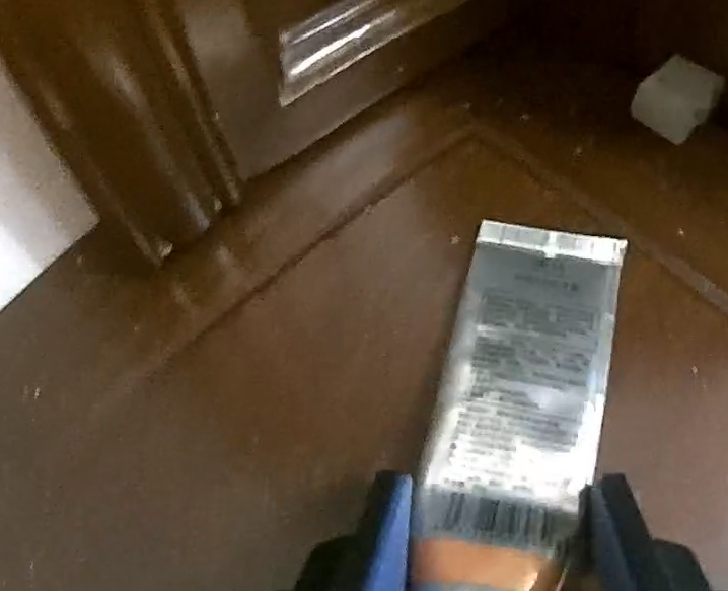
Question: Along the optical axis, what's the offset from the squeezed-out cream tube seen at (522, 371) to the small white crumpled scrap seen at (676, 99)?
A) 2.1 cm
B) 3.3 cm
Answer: B

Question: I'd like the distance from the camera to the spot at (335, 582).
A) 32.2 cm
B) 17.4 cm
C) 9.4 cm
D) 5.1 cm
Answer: C

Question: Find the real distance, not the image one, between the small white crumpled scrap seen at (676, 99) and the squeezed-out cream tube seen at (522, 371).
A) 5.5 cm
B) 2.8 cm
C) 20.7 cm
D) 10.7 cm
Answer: D

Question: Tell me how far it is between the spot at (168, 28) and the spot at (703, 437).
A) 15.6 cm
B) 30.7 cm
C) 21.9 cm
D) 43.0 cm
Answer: A

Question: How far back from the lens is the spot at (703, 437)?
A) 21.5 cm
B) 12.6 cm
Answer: B

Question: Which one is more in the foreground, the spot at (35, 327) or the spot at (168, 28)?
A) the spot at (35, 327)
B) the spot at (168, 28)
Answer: B

